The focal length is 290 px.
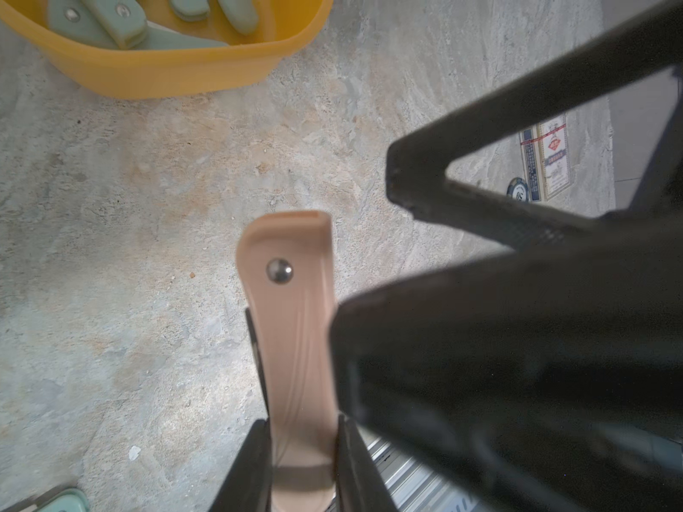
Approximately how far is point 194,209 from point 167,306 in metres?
0.06

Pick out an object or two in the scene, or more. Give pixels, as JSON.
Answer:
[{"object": "peach-pink fruit knife", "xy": [290, 318]}]

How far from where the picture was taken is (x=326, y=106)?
0.757ft

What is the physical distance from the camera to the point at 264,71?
0.582ft

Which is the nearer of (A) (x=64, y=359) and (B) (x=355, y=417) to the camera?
(B) (x=355, y=417)

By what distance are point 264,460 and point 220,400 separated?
0.15 meters

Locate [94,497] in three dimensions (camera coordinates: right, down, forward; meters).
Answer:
(-0.156, 0.143, 0.158)

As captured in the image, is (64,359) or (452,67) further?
(452,67)

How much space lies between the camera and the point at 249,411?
209 mm

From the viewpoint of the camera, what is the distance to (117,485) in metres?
0.16

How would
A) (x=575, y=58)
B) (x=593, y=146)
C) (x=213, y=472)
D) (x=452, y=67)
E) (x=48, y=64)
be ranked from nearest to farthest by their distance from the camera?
(x=575, y=58) < (x=48, y=64) < (x=213, y=472) < (x=452, y=67) < (x=593, y=146)

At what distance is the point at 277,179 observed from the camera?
0.697 feet

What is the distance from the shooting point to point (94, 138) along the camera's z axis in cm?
15.2

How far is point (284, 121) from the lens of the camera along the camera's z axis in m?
0.21

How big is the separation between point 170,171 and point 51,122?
0.200ft

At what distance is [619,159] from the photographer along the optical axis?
0.50 metres

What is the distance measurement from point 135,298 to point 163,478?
12.0 cm

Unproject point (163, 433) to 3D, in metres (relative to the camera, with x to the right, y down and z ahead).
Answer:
(-0.121, 0.113, 0.178)
